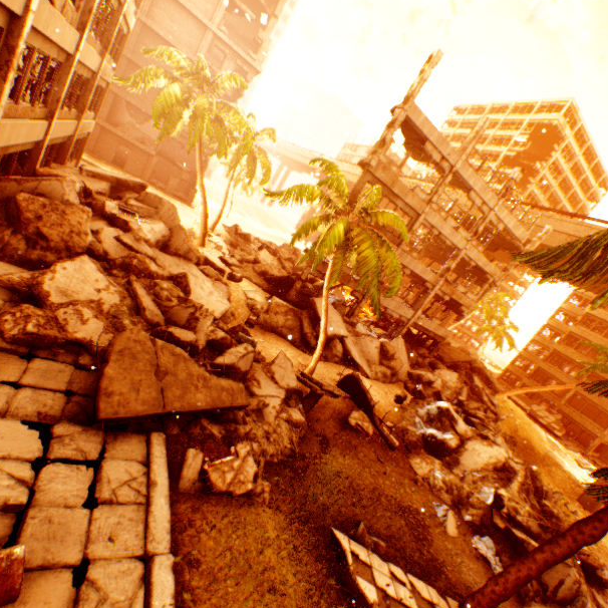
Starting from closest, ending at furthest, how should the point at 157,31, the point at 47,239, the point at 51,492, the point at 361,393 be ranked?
the point at 51,492, the point at 47,239, the point at 361,393, the point at 157,31

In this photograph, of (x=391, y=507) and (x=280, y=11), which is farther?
(x=280, y=11)

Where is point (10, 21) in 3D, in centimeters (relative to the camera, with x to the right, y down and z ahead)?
(-609, -587, 685)

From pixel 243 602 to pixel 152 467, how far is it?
2.75 meters

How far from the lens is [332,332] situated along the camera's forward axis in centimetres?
1726

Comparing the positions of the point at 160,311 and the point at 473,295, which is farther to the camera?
the point at 473,295

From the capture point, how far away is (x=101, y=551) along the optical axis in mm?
4632

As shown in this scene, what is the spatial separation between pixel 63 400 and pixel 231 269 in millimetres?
14895

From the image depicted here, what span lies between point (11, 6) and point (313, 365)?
43.7ft

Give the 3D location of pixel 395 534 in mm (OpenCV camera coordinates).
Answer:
(2609, 6530, 8977)

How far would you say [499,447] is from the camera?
14551 millimetres

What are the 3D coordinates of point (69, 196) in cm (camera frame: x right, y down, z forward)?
(-720, -332, 1005)

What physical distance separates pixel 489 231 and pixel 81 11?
27.6 metres

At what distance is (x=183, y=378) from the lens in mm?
7726

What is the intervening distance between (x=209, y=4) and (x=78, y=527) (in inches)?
1538

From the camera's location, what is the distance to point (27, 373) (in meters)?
6.58

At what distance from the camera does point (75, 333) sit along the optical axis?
778cm

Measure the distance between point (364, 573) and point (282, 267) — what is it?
799 inches

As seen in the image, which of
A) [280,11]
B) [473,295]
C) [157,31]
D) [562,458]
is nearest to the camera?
[473,295]

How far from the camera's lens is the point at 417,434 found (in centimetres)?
1492

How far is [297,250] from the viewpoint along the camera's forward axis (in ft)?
121

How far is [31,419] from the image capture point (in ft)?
19.5

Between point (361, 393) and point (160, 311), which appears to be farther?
point (361, 393)
